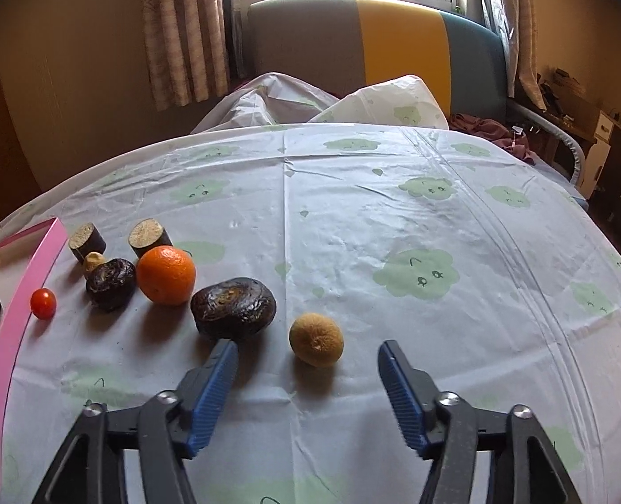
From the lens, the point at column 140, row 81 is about 0.853m away.
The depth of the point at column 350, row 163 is 0.290m.
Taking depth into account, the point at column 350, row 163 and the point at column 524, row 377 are 0.260m apart.
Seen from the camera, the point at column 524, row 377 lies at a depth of 0.113m.
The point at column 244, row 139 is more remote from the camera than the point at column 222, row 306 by 0.225m.
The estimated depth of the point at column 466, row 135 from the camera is 0.387m.
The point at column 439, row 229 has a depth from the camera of 0.209m.
